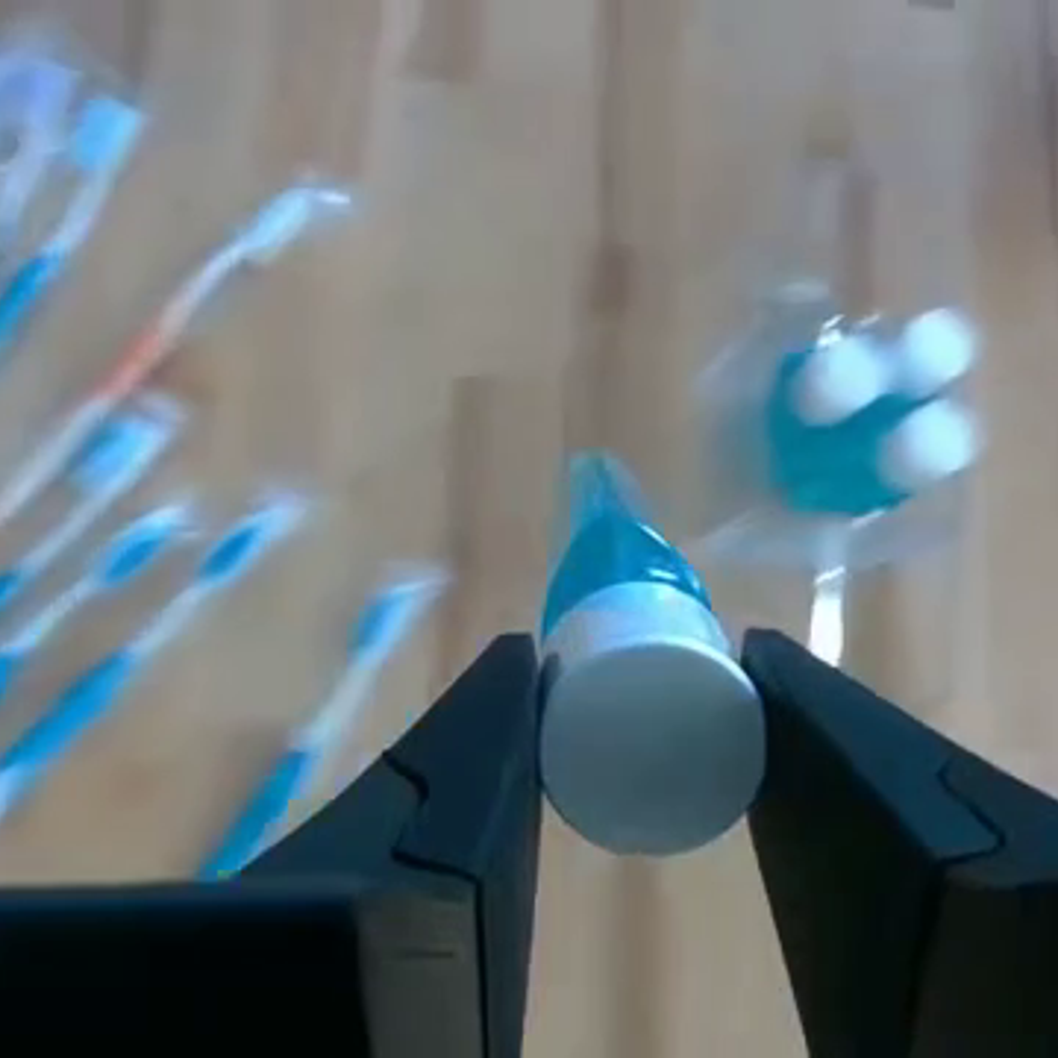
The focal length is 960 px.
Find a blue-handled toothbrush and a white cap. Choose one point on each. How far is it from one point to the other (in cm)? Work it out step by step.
Blue-handled toothbrush: pixel (148, 533), depth ≈ 33.8 cm
White cap: pixel (650, 736), depth ≈ 9.4 cm
Offset in the image plane ≈ 15.6 cm
Depth offset = 33.8 - 9.4 = 24.4 cm
Distance = √(offset in the image plane² + depth offset²) = √(15.6² + 24.4²) = 29.0 cm
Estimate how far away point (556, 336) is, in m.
0.38
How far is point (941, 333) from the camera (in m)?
0.31
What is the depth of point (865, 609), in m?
0.38
